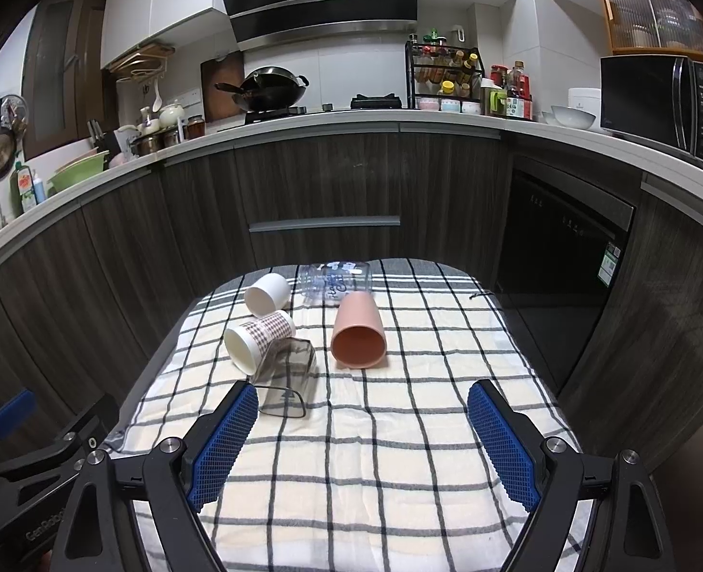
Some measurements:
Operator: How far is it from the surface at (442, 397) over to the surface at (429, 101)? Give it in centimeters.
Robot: 120.6 centimeters
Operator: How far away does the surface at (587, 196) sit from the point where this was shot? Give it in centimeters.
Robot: 47.7 centimeters
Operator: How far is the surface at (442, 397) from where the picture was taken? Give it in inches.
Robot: 13.5 inches
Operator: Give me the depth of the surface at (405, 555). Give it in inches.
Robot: 7.1 inches
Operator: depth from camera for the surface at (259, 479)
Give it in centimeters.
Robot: 25.9 centimeters
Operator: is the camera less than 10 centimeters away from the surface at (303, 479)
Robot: no
